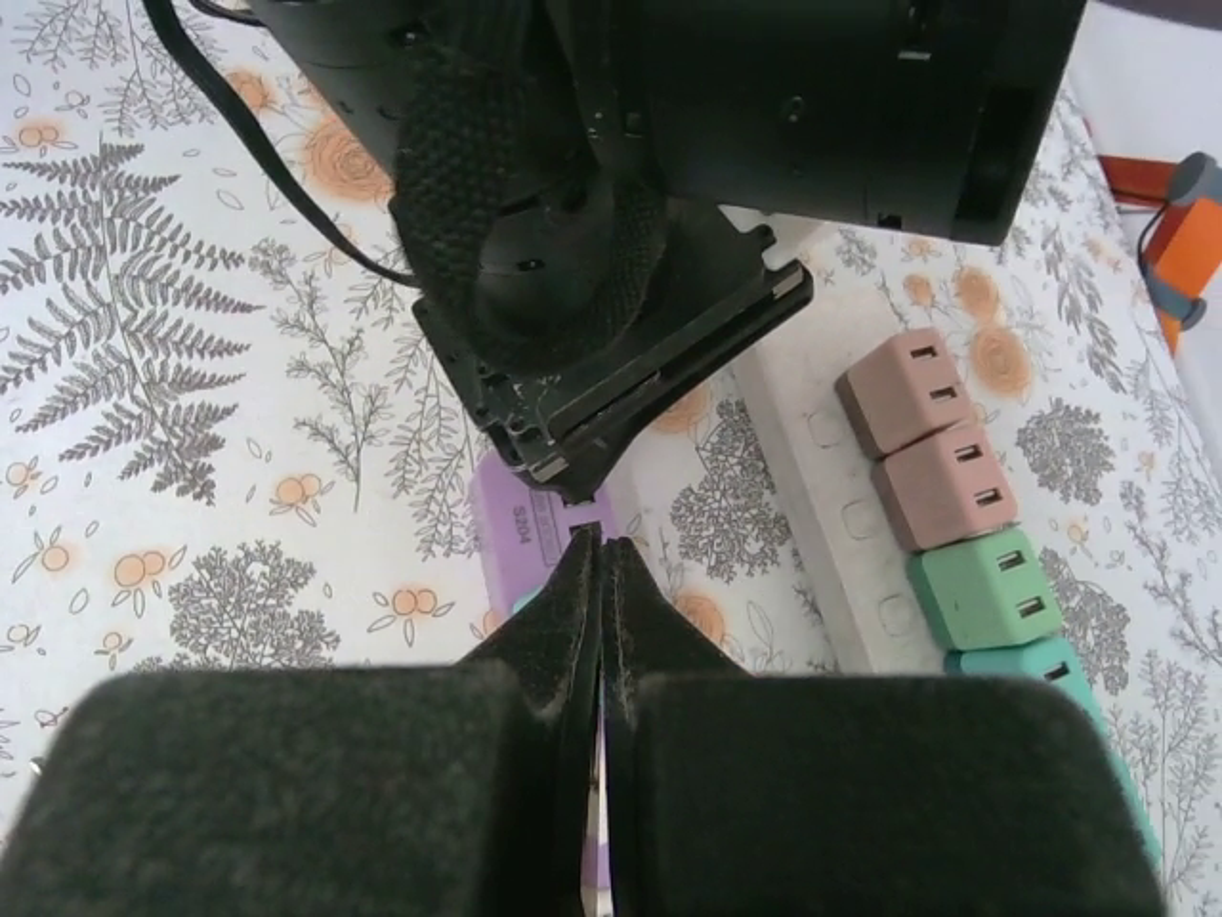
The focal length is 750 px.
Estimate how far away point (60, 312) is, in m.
0.285
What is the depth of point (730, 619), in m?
0.323
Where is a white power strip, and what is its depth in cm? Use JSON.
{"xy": [787, 373], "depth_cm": 32.9}
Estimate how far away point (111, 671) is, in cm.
25.8
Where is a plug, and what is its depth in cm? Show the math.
Position in the image: (982, 591)
Edges: (925, 613), (1046, 578)
Size in pixels = √((1046 − 925)² + (613 − 578)²) = 126 px
True size ≈ 4.8 cm
Distance from the camera = focal length × true size / size in pixels = 750 × 4.8 / 126 = 28.6 cm
